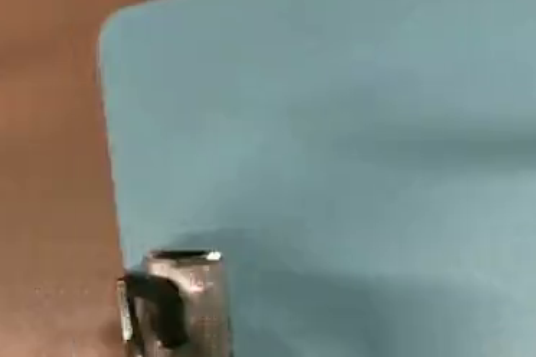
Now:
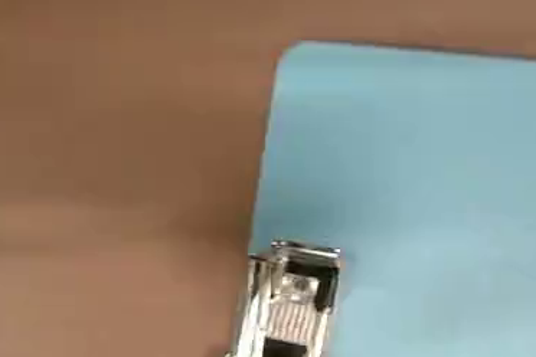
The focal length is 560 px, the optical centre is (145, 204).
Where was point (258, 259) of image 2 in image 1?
moved
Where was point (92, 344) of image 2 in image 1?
[57, 334]
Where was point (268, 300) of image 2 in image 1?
moved
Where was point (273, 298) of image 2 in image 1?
moved
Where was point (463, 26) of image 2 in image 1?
out of view
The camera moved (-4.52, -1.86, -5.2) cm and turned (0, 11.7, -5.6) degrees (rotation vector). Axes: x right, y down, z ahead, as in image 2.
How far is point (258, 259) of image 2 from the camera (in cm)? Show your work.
Match in image 1: it moved, so can't triangulate
Depth by eye ≈ 19.2 cm
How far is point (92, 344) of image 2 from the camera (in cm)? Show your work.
Match in image 1: (57, 334)
Lens distortion: small
With the camera's turn undone = (57, 334) rotated by (0, -11.7, 5.6) degrees = (-79, 326)
Shift in x = -79 - 92 = -171 px
Pixels from centre = -79 - 145 = -224 px
Depth = (focal length * move right - pixels from centre * move ahead) / shift = (560 * (-4.52) - (-224) * (-5.2)) / (-171) = (-2531.2 - 1164.8) / (-171) = -3696 / (-171) = 21.6 cm
